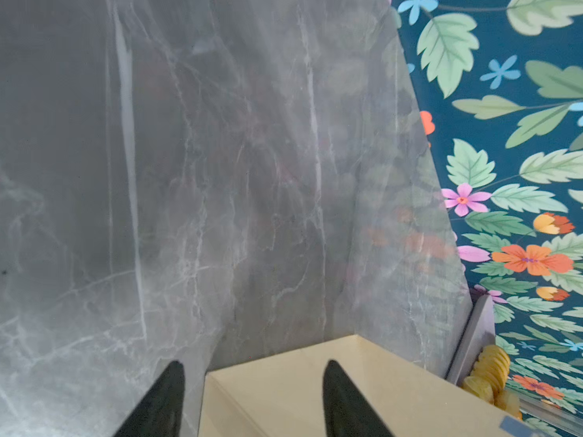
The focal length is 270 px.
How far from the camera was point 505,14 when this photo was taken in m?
0.26

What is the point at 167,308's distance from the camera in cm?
12.5

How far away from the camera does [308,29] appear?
18.4cm

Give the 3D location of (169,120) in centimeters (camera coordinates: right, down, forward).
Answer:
(-5.9, -4.4, 12.1)

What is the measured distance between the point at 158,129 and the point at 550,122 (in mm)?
369

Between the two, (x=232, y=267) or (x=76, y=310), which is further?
(x=232, y=267)

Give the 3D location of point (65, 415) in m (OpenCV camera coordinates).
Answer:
(-0.095, 0.077, 0.097)

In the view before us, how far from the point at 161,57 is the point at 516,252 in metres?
0.53

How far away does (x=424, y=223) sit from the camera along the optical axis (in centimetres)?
33.6

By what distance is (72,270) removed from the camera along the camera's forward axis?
3.80 inches

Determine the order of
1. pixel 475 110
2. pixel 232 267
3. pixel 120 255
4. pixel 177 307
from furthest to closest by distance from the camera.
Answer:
1. pixel 475 110
2. pixel 232 267
3. pixel 177 307
4. pixel 120 255

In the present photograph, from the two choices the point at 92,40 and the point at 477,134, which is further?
the point at 477,134

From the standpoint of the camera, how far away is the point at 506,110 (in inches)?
12.18

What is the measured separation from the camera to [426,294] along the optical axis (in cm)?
36.7

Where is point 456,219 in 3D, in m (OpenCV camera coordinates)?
(0.251, 0.003, 0.449)

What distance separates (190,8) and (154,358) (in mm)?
162

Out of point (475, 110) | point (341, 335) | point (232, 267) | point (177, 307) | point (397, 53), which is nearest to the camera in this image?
point (177, 307)

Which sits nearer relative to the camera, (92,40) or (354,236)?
(92,40)

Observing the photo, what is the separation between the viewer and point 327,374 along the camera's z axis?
0.09 metres

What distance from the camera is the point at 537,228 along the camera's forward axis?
1.307 ft

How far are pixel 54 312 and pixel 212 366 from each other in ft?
0.28

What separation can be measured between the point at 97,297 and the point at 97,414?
1.99 inches
